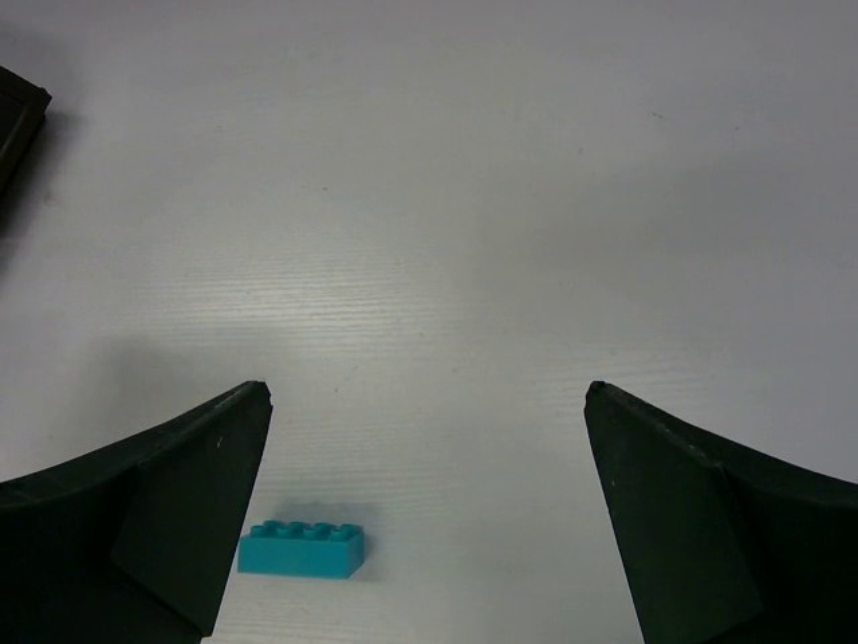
Is the long teal plastic lego brick left or right of the gripper, and by how much? Answer in a sentence.

Seen from the wrist camera, the long teal plastic lego brick is offset from the fingertips by 3 in left.

Estimate the distance between the camera and the long teal plastic lego brick. Answer in a sentence.

From the lens, the long teal plastic lego brick is about 11 in away.

